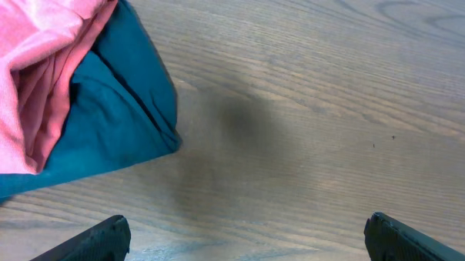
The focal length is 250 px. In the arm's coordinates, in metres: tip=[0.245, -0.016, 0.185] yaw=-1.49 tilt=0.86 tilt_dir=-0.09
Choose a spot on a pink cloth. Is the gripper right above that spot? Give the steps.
Pink cloth: pixel (50, 28)
Where the gripper would land: (211, 235)
Gap right in the picture ≈ -0.164 m
Gap up in the picture ≈ 0.173 m
Picture right, in the arm's axes = (cos(yaw), sin(yaw)) = (cos(-1.49), sin(-1.49)) = (0.081, -0.997)
Picture up, in the arm's axes = (-sin(yaw), cos(yaw)) = (0.997, 0.081)
Move = gap right × picture right + gap up × picture up = -0.164 × (0.081, -0.997) + 0.173 × (0.997, 0.081) = (0.159, 0.178) m
New position = tip + move = (0.245, -0.016) + (0.159, 0.178) = (0.404, 0.162) m
Distance to move = √(0.159² + 0.178²) = 0.239 m
Lined up (within 0.02 m)? 0.239 ≥ 0.02, so no
